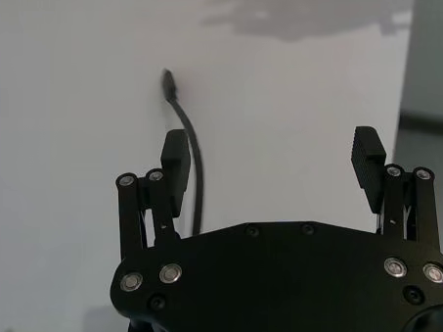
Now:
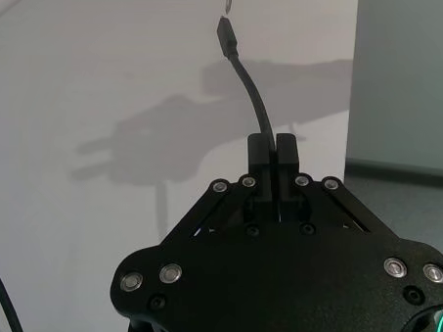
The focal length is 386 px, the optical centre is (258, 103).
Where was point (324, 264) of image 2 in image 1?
on the gripper
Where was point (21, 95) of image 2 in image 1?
[27, 31]
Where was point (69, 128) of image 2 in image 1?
[74, 69]
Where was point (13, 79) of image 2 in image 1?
[20, 14]
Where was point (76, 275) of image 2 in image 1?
[65, 242]
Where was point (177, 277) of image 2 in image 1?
on the gripper
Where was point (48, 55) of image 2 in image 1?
out of view
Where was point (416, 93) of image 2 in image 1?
out of view
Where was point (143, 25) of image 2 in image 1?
out of view
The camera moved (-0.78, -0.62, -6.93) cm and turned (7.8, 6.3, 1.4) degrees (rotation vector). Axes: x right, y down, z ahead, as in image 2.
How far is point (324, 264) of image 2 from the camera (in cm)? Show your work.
Same point in image 1: it moves with the camera, so can't triangulate
Estimated depth ~ 10.7 cm
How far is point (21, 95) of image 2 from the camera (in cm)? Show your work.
Same point in image 1: (27, 31)
Lens distortion: small
Corrected for the turn = (27, 31) rotated by (-7.8, -6.3, -1.4) degrees = (-32, 87)
Disparity in x = -32 - 21 = -53 px
Pixels from centre = -32 - 258 = -290 px
Depth = (focal length * move right - pixels from centre * move ahead) / disparity = (386 * (-0.78) - (-290) * (-6.93)) / (-53) = (-301.08 - 2009.7) / (-53) = -2310.78 / (-53) = 43.6 cm
